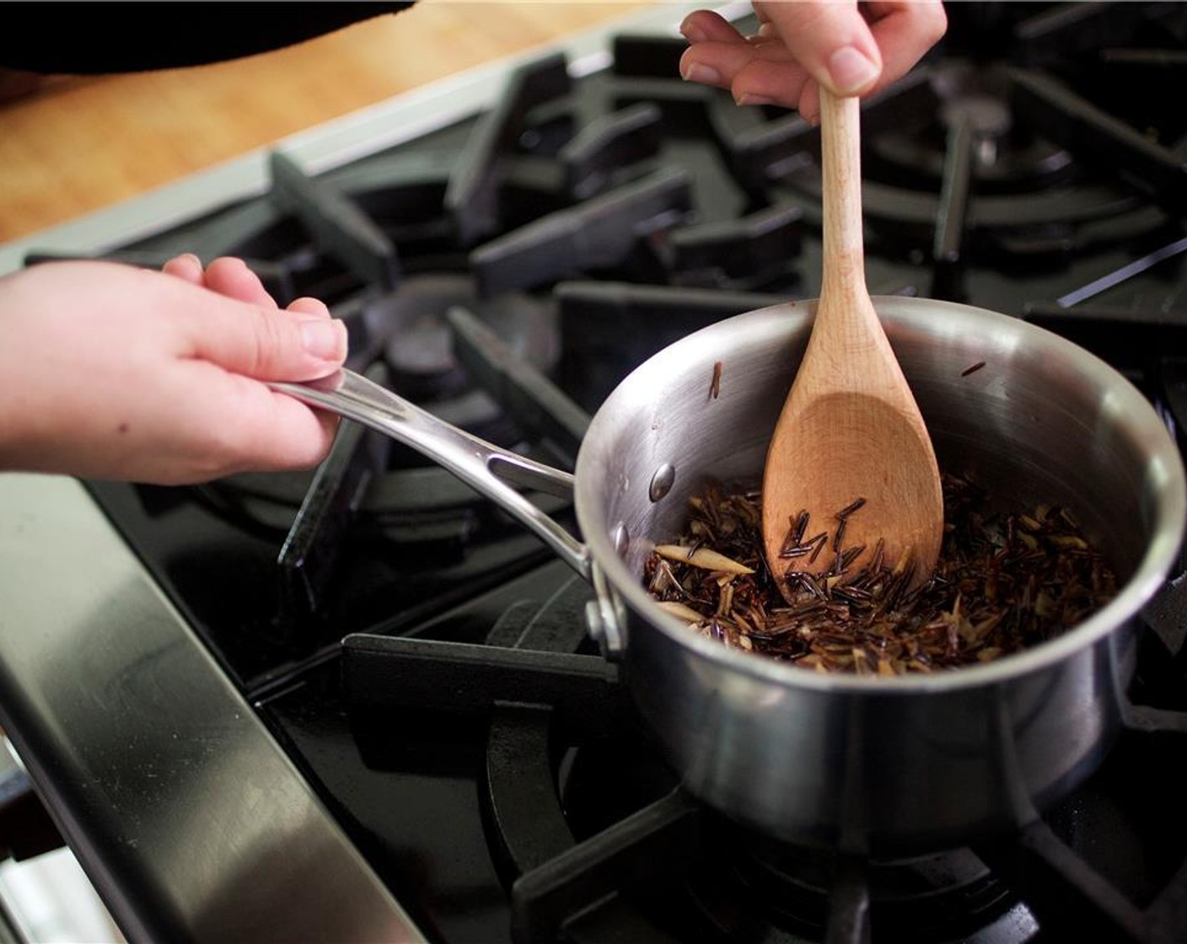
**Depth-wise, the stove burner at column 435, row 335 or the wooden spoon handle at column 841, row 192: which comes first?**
the wooden spoon handle

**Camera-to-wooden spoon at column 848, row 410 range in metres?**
0.733 metres

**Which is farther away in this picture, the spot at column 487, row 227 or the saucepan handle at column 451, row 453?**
the spot at column 487, row 227

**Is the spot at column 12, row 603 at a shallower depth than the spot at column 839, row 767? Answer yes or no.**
no

